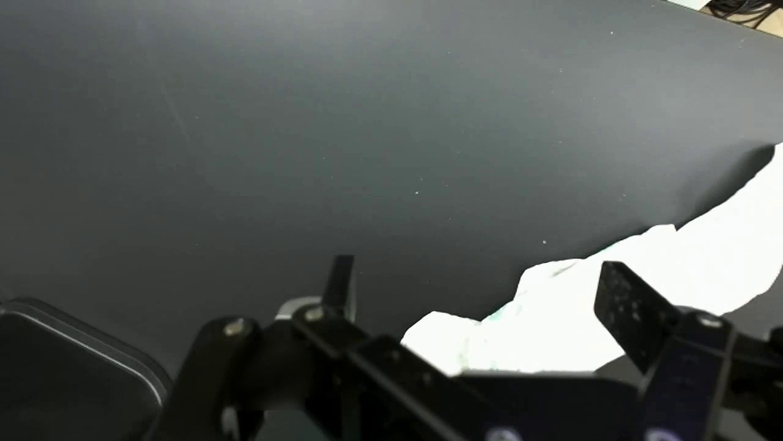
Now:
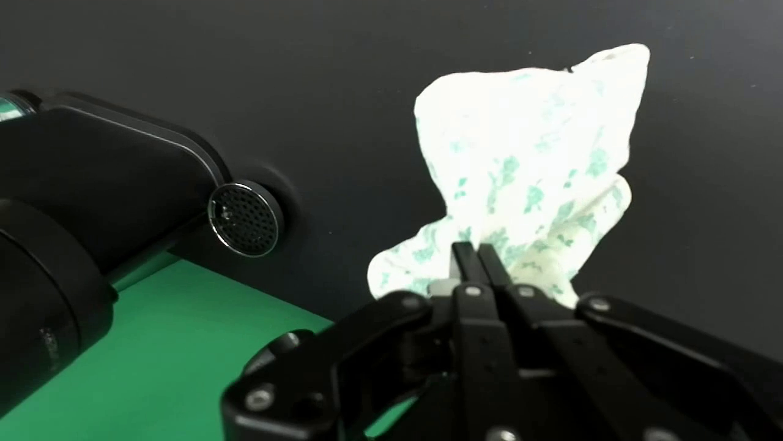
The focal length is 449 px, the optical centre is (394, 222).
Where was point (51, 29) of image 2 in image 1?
[33, 243]
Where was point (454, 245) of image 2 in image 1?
moved
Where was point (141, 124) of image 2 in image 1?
[100, 343]
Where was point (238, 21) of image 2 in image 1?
[222, 272]
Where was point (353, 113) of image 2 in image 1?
hidden
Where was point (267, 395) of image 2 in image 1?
on the gripper
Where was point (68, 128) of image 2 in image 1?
[20, 347]
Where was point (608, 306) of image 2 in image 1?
on the gripper
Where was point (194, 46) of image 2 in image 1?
[174, 284]
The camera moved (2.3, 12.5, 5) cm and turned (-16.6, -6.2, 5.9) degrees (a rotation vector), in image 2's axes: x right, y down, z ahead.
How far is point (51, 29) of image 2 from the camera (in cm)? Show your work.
In image 1: (33, 243)
Lens distortion: small
With the camera's turn undone = (33, 243) rotated by (16.6, 6.2, -5.9) degrees = (99, 147)
Parallax in y = 147 - 29 = 118 px
Pixels from centre = 147 - 222 = -75 px
Depth = (focal length · move down - pixels from centre · move ahead) / parallax = (449 · 12.5 - (-75) · 5) / 118 = (5612.5 - (-375)) / 118 = 5987.5 / 118 = 50.7 cm
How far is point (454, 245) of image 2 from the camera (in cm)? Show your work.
In image 1: it moved, so can't triangulate
Estimated depth ≈ 16.3 cm
